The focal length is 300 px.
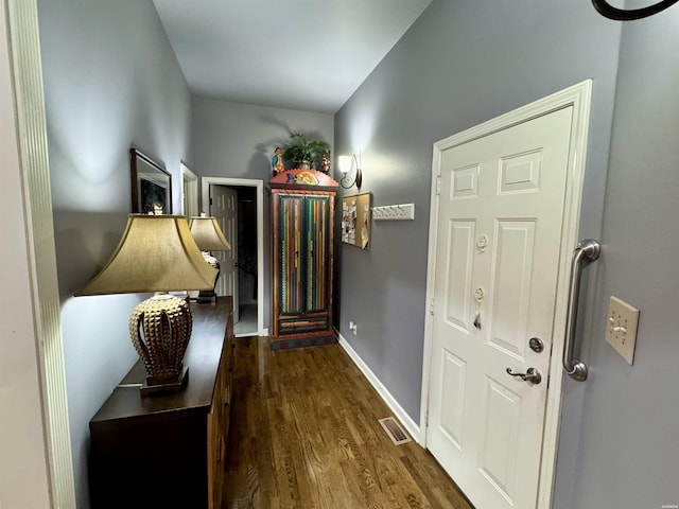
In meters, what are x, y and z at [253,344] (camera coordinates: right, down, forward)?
(-1.06, 1.10, 3.65)

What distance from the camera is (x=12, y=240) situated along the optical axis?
2.13ft

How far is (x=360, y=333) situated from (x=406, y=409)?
1.01 m

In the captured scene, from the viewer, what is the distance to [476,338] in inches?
60.1

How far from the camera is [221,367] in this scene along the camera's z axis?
4.99 feet

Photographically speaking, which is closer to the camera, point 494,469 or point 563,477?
point 563,477

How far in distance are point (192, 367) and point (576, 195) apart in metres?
1.69

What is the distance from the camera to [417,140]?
2.05 m

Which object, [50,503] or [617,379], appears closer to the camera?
[50,503]

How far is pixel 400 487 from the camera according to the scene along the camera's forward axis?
5.53 ft

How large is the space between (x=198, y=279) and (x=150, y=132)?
1.36 metres

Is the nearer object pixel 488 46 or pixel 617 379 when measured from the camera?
pixel 617 379

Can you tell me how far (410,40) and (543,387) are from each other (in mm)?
2277

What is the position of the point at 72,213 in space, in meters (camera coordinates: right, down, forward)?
(-0.86, -0.13, 0.95)

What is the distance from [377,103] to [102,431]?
9.16ft

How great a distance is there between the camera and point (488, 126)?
1407 mm

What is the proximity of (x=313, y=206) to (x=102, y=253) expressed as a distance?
2.41 metres

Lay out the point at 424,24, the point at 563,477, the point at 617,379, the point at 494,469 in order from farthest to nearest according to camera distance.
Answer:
the point at 424,24, the point at 494,469, the point at 563,477, the point at 617,379

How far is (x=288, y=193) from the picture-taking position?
3.34 metres

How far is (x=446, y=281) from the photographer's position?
1.75m

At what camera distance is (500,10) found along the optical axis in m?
1.37

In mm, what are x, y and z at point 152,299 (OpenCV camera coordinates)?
(-707, 170, 1124)

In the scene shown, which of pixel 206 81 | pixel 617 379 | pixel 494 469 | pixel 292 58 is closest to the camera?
pixel 617 379
